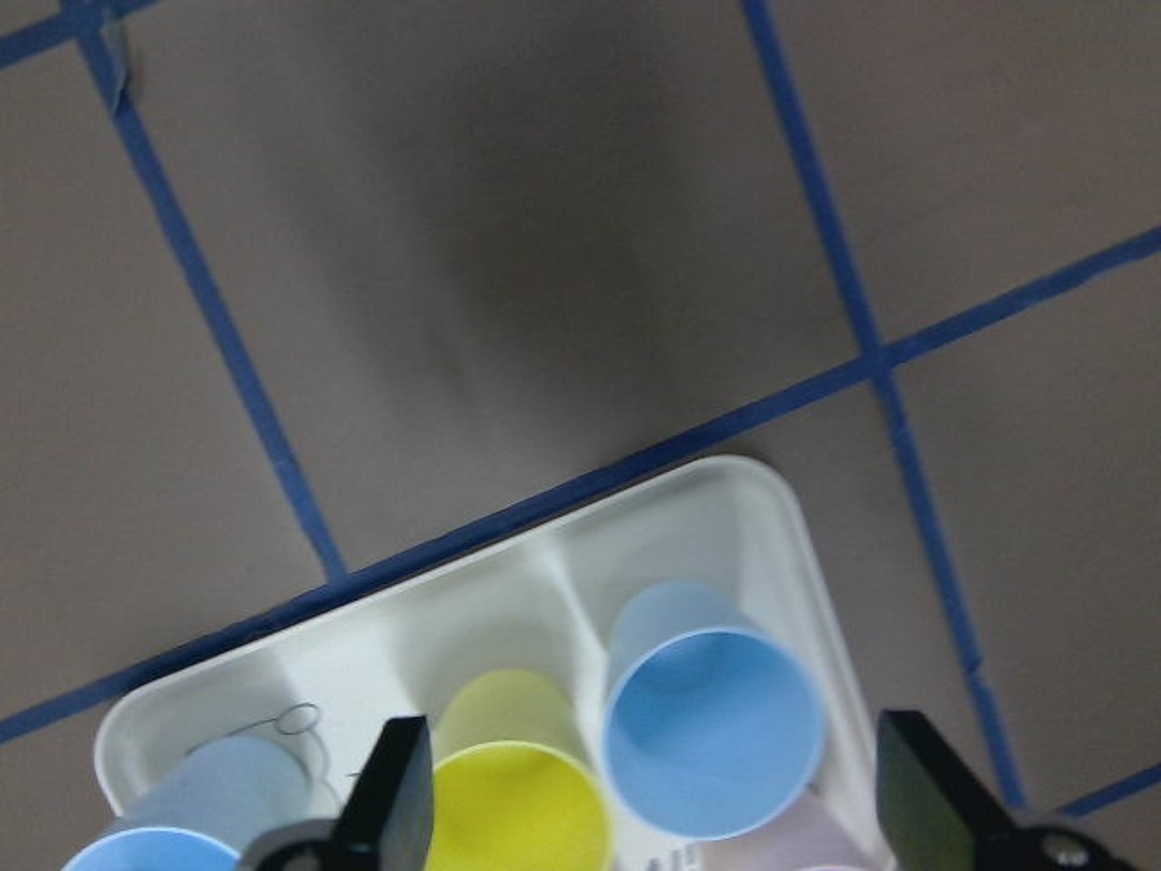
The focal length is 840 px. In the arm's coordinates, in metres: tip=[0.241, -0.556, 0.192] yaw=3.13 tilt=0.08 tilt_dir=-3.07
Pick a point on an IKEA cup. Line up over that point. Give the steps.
IKEA cup: pixel (715, 724)
Spot straight below the gripper: (579, 527)
Gap right in the picture ≈ 0.049 m
Gap up in the picture ≈ -0.071 m
Picture right, in the arm's axes = (cos(yaw), sin(yaw)) = (cos(3.13), sin(3.13)) = (-1.000, 0.012)
Picture up, in the arm's axes = (-sin(yaw), cos(yaw)) = (-0.012, -1.000)
Move = gap right · picture right + gap up · picture up = 0.049 · (-1.000, 0.012) + (-0.071) · (-0.012, -1.000) = (-0.048, 0.072) m
New position = tip + move = (0.241, -0.556) + (-0.048, 0.072) = (0.193, -0.484) m
Distance to move = √((-0.048)² + 0.072²) = 0.087 m
Lined up already (within 0.02 m)? 0.087 ≥ 0.02, so no
